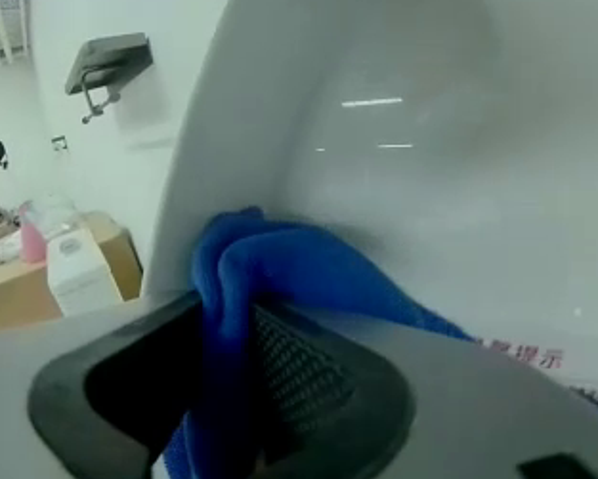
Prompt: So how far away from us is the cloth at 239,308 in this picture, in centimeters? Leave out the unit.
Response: 10.1

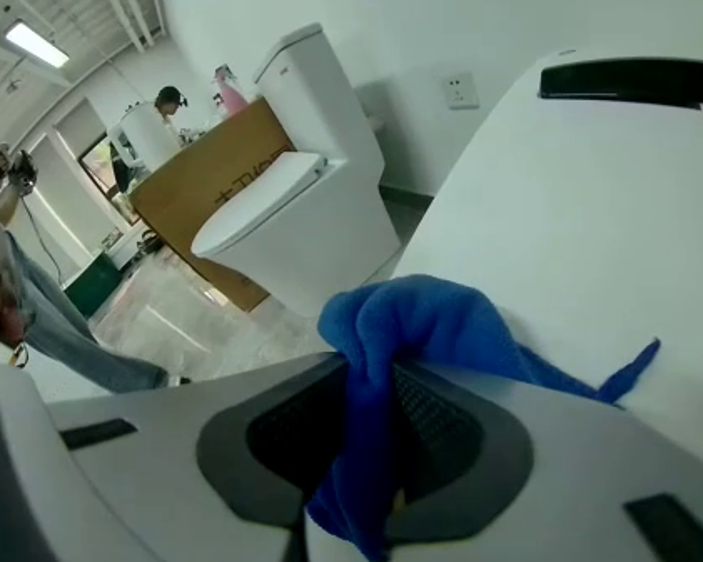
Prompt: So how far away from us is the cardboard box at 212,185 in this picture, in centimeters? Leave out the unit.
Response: 79.8

